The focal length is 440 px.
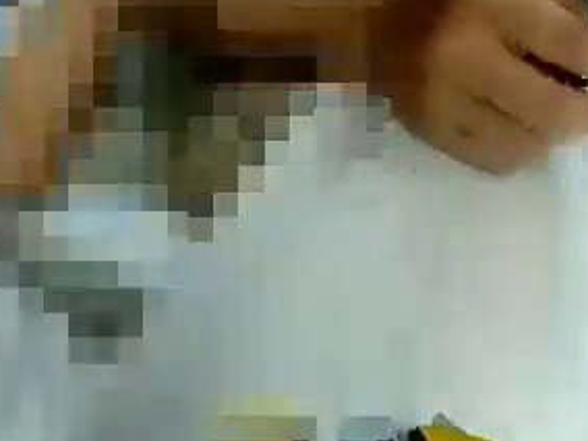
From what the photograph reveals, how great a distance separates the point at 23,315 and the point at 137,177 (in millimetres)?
87

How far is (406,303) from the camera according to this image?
15.8 centimetres

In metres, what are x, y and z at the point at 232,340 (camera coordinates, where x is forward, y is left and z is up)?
(0.151, 0.023, -0.043)

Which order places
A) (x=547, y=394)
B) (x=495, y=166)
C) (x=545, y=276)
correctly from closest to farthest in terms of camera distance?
(x=547, y=394) → (x=545, y=276) → (x=495, y=166)

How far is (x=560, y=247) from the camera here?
169 millimetres

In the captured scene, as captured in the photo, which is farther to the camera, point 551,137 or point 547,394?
point 551,137

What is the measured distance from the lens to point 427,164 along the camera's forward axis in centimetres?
20.5

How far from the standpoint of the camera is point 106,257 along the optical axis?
0.578 feet

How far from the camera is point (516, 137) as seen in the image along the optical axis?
173mm

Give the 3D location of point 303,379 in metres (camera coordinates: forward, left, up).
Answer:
(0.141, -0.002, -0.054)

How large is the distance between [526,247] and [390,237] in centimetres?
6.2

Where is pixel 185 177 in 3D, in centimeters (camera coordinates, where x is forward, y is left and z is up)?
(20.5, 5.3, 2.1)

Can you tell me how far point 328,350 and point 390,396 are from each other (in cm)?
2.7

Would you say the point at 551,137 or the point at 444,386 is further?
the point at 551,137

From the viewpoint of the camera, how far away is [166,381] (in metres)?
0.142

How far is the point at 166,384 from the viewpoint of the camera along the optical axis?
5.55 inches

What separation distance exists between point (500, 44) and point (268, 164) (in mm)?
119

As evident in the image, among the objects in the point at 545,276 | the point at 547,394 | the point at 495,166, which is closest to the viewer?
the point at 547,394

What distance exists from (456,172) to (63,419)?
0.664 feet

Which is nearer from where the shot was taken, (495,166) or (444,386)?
(444,386)

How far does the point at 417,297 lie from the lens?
159mm

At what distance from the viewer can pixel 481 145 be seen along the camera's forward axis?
0.186 metres

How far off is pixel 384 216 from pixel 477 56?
0.079m
